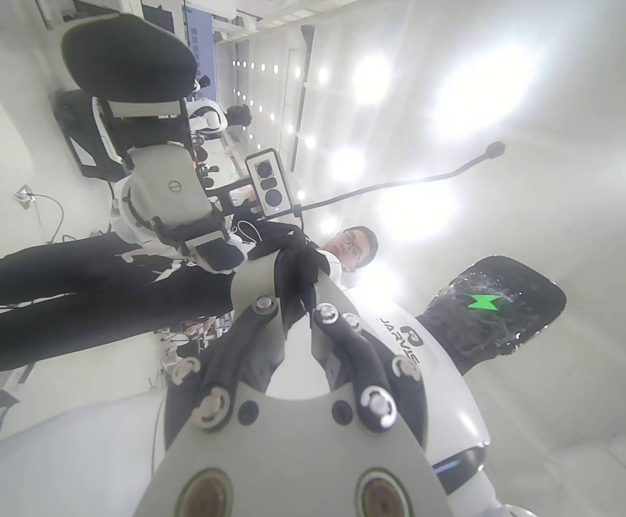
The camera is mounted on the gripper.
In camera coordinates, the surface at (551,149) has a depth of 2.514 metres.
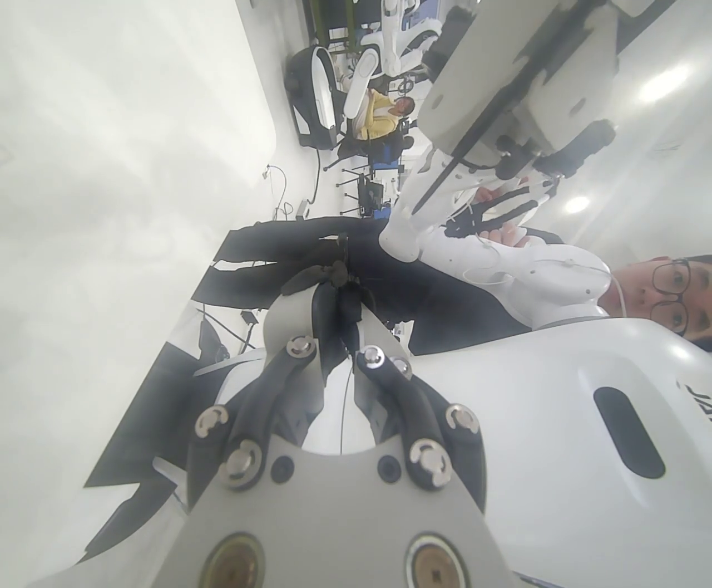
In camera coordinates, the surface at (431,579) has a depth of 0.044 metres.
